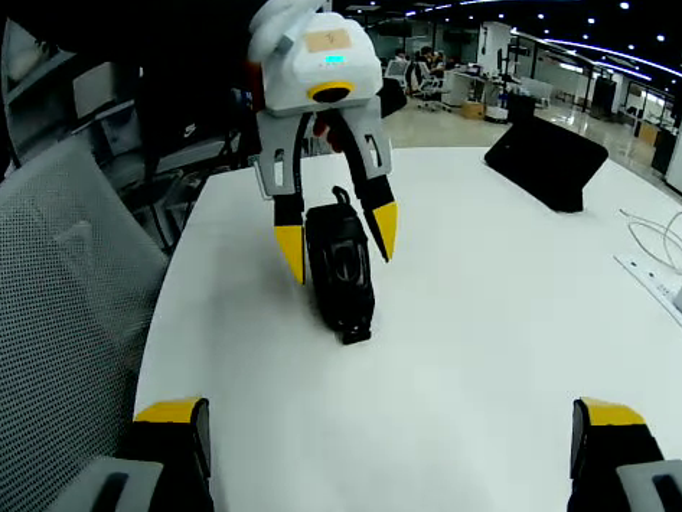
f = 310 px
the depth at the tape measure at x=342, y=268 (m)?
0.225m.

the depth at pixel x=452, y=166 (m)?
0.547m.

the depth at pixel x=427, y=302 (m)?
0.273m.

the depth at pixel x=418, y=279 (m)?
0.299m.

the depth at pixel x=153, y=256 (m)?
0.335m.

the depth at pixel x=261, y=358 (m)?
0.235m.

